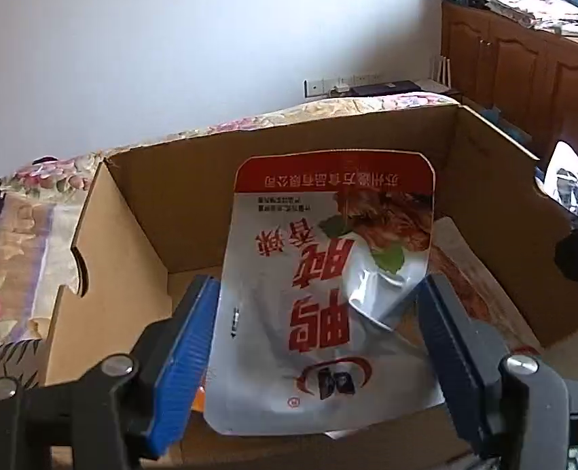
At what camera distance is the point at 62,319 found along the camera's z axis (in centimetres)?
17.9

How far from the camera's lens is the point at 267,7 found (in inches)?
64.85

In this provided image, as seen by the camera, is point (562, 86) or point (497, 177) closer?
point (497, 177)

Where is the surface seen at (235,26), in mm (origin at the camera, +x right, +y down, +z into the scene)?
(-251, -903, 1667)

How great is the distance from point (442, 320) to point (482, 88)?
6.472ft

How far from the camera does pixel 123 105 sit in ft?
5.767

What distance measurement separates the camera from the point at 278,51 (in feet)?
5.863

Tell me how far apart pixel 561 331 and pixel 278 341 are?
0.230m

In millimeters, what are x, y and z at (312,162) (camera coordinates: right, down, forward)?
(7, -23, 128)

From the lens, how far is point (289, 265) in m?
0.119

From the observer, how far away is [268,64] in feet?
5.964

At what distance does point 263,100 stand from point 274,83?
0.096 meters

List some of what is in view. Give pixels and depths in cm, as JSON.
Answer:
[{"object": "cardboard box", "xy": [501, 159], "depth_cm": 28.5}, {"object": "red-printed silver foil pouch", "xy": [325, 303], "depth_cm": 11.1}]

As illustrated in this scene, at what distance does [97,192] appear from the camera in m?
0.265

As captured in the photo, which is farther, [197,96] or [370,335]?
[197,96]

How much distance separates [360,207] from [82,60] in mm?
1883

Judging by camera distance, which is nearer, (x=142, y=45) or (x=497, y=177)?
(x=497, y=177)

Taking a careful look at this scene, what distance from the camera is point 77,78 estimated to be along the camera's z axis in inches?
63.65
